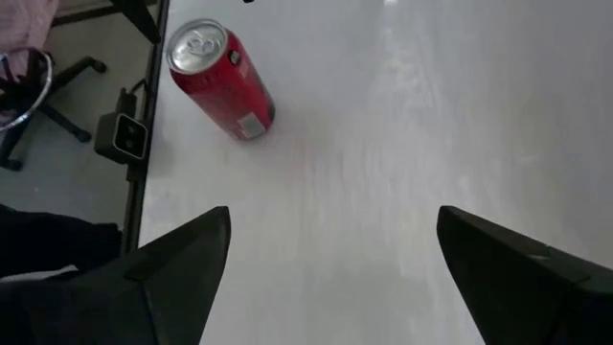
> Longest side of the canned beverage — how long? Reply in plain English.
It's about 4.9 in long.
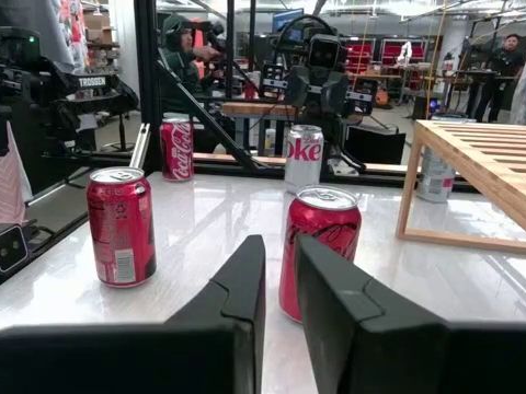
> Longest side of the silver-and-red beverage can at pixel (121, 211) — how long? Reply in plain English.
It's about 5.0 in long.
